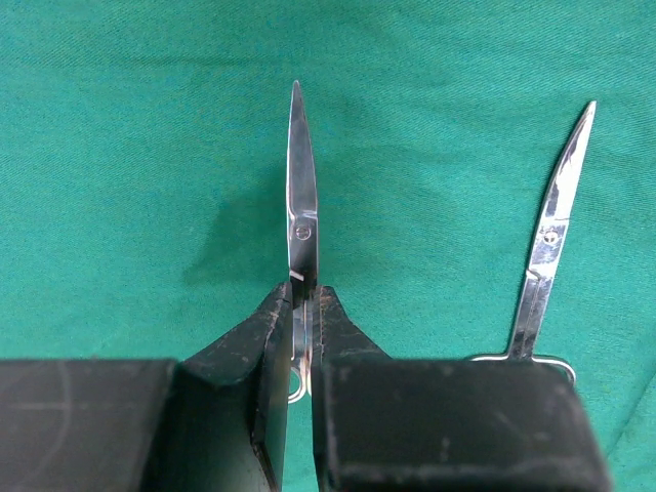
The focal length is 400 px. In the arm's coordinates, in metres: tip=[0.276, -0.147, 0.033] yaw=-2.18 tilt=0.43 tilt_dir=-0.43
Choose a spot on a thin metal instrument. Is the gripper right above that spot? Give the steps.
Thin metal instrument: at (301, 181)
Where the gripper would land: (305, 295)
Gap right in the picture ~ -0.001 m
Gap up in the picture ~ 0.042 m
Picture right, in the arm's axes = (cos(yaw), sin(yaw)) = (cos(-2.18), sin(-2.18)) = (-0.572, -0.820)
Picture up, in the arm's axes = (-sin(yaw), cos(yaw)) = (0.820, -0.572)
Move = gap right * picture right + gap up * picture up = -0.001 * (-0.572, -0.820) + 0.042 * (0.820, -0.572) = (0.035, -0.023) m
New position = tip + move = (0.276, -0.147) + (0.035, -0.023) = (0.311, -0.170) m
Length of the move = sqrt(0.035**2 + (-0.023)**2) = 0.042 m
Lined up (within 0.02 m)? 0.042 >= 0.02, so no
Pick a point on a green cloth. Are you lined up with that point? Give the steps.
Green cloth: at (145, 110)
Where the gripper would land: (305, 295)
Gap right in the picture ~ -0.058 m
Gap up in the picture ~ 0.063 m
Picture right, in the arm's axes = (cos(yaw), sin(yaw)) = (cos(-2.18), sin(-2.18)) = (-0.572, -0.820)
Picture up, in the arm's axes = (-sin(yaw), cos(yaw)) = (0.820, -0.572)
Move = gap right * picture right + gap up * picture up = -0.058 * (-0.572, -0.820) + 0.063 * (0.820, -0.572) = (0.085, 0.012) m
New position = tip + move = (0.276, -0.147) + (0.085, 0.012) = (0.361, -0.135) m
Length of the move = sqrt(0.085**2 + 0.012**2) = 0.086 m
Lined up (within 0.02 m)? 0.086 >= 0.02, so no
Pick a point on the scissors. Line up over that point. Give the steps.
Scissors: at (551, 228)
Where the gripper would land: (305, 295)
Gap right in the picture ~ 0.089 m
Gap up in the picture ~ 0.023 m
Picture right, in the arm's axes = (cos(yaw), sin(yaw)) = (cos(-2.18), sin(-2.18)) = (-0.572, -0.820)
Picture up, in the arm's axes = (-sin(yaw), cos(yaw)) = (0.820, -0.572)
Move = gap right * picture right + gap up * picture up = 0.089 * (-0.572, -0.820) + 0.023 * (0.820, -0.572) = (-0.032, -0.086) m
New position = tip + move = (0.276, -0.147) + (-0.032, -0.086) = (0.244, -0.233) m
Length of the move = sqrt((-0.032)**2 + (-0.086)**2) = 0.092 m
Lined up before moving (within 0.02 m)? 0.092 >= 0.02, so no
